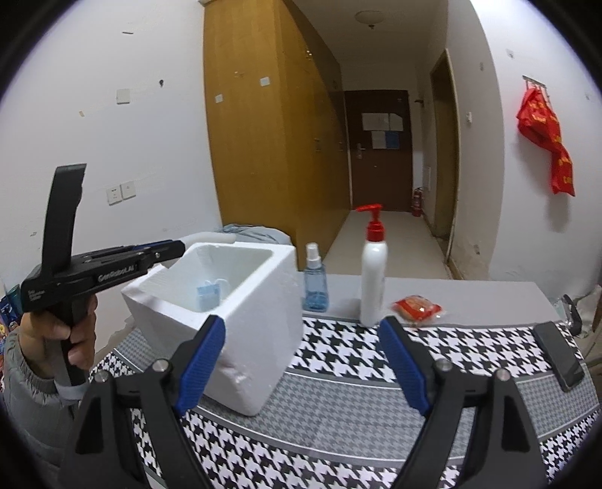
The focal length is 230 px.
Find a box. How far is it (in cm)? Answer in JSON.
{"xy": [263, 324], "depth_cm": 24.0}
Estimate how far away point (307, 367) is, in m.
0.309
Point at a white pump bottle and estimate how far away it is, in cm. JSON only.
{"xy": [373, 278], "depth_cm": 33.0}
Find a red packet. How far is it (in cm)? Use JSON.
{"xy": [416, 307], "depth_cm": 36.3}
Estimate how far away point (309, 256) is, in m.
0.392
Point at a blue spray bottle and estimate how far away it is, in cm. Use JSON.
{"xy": [314, 282], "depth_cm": 40.7}
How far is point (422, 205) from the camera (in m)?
3.210
